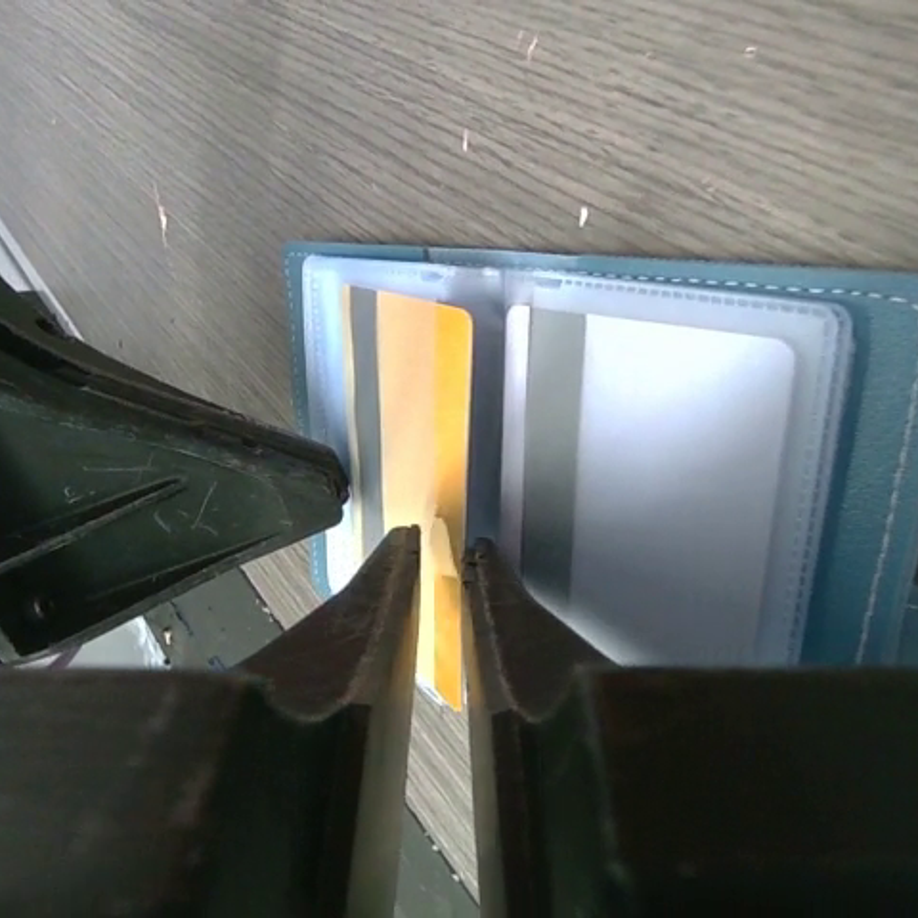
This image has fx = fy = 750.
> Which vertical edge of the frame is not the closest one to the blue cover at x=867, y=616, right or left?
left
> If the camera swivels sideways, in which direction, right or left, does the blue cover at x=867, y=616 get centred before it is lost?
right
